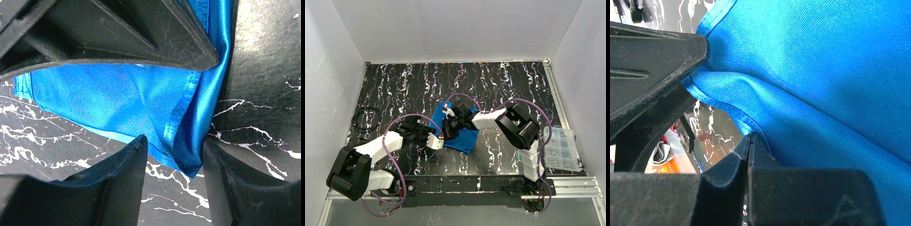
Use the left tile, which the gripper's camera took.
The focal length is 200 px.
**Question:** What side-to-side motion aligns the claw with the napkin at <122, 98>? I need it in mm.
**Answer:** 45 to the left

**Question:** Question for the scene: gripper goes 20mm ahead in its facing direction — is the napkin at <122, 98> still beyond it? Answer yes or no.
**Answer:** yes

